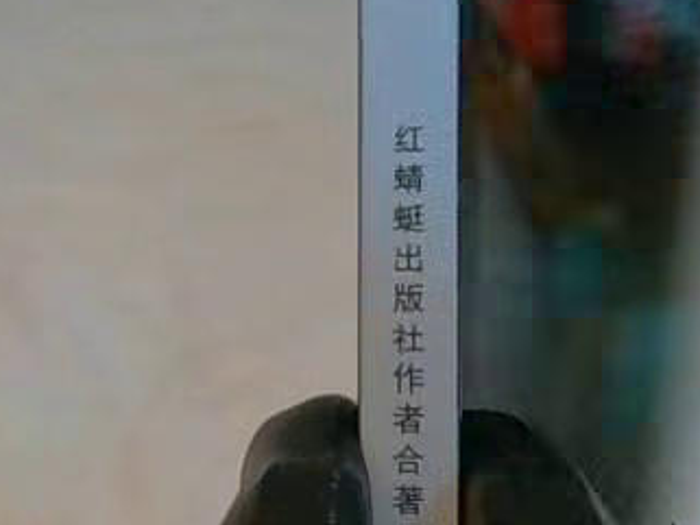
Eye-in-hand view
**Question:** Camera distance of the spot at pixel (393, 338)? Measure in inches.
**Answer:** 3.0 inches

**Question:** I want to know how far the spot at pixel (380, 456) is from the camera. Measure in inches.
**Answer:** 3.0 inches

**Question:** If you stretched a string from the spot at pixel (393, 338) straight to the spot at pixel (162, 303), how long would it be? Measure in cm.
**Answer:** 29.8 centimetres

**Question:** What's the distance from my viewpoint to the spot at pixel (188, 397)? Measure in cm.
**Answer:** 31.4 centimetres

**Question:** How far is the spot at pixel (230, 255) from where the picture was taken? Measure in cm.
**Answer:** 39.6 centimetres

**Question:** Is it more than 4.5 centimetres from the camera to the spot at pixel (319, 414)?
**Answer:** Yes

